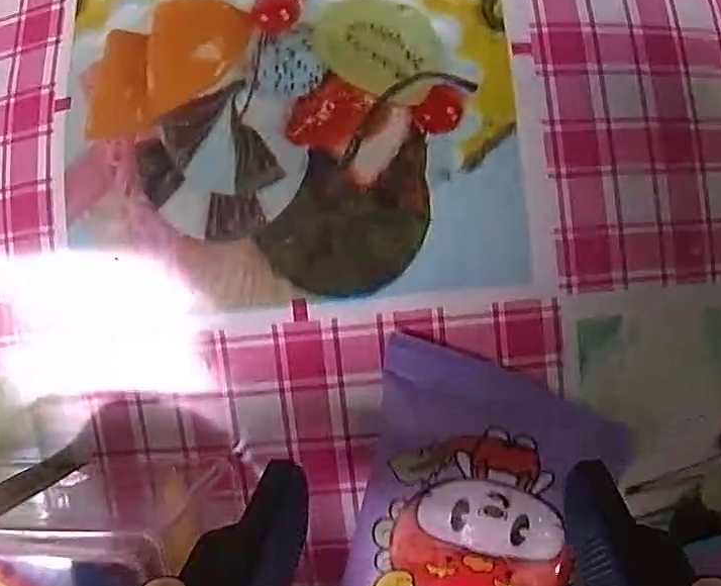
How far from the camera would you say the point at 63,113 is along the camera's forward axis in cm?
14.4

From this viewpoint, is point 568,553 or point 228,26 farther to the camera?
point 228,26

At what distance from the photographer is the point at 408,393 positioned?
13.8 cm

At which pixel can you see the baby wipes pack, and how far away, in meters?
[455, 563], 0.127 meters

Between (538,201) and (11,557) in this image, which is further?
(538,201)

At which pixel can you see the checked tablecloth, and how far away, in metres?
(696, 127), 0.138 metres

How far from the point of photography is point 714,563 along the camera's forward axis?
4.67 inches

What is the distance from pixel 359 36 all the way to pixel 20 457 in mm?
142

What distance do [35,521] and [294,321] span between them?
7.4 centimetres

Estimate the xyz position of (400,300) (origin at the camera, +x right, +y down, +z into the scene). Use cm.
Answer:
(0.9, 0.2, 14.3)

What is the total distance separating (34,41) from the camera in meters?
0.145

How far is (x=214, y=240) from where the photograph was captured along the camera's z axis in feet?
0.473

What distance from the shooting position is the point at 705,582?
2.75 inches

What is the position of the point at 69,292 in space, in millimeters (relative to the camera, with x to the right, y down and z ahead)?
(-74, -1, 146)

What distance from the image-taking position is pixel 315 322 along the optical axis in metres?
0.144

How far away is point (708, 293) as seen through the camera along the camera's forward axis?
139 millimetres

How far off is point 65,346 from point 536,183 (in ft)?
0.407

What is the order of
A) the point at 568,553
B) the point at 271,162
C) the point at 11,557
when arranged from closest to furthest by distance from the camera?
the point at 11,557 → the point at 568,553 → the point at 271,162

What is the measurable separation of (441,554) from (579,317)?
0.064 metres
